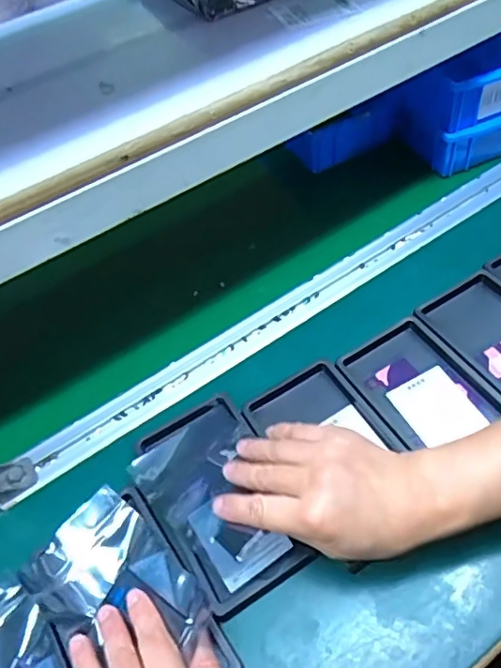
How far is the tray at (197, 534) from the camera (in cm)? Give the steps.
Edges: (173, 422), (273, 588)
Physical size ≈ 15.4 cm
Apparent size = √((273 − 173)² + (588 − 422)²) = 194 px
Focal length ≈ 540 px
Distance from the camera = focal length × physical size ÷ apparent size = 540 × 15.4 ÷ 194 = 42.9 cm
